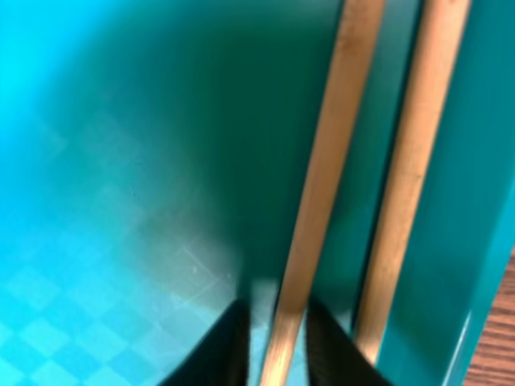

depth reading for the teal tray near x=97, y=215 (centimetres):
9.3
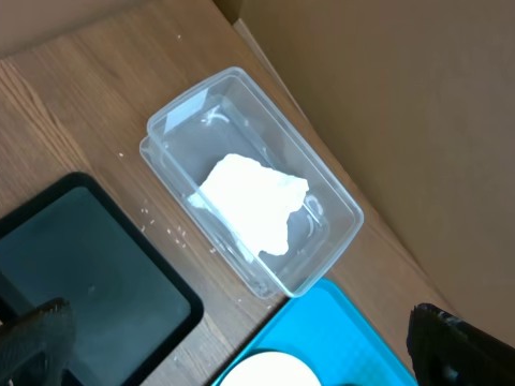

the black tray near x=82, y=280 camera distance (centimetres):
46.0
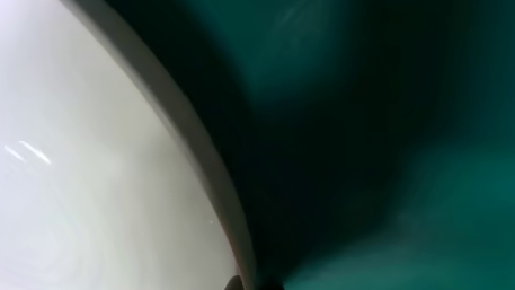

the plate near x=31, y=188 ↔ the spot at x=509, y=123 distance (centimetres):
11.8
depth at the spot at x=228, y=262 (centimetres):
9.5
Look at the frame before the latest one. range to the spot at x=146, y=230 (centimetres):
51.5
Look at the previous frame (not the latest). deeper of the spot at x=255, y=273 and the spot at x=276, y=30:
spot at x=276, y=30
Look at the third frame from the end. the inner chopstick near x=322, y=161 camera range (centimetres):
7.6
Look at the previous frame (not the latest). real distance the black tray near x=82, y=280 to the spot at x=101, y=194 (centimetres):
12.3
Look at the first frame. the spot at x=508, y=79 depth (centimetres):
6.5
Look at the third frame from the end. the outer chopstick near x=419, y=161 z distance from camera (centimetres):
7.2
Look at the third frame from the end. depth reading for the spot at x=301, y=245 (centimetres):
8.3
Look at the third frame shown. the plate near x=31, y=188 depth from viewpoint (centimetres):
10.1
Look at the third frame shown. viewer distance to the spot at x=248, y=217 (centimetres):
9.6
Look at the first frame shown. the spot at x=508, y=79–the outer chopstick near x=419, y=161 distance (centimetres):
2.3
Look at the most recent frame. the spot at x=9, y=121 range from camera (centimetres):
9.3
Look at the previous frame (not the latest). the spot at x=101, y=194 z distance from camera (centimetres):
49.9
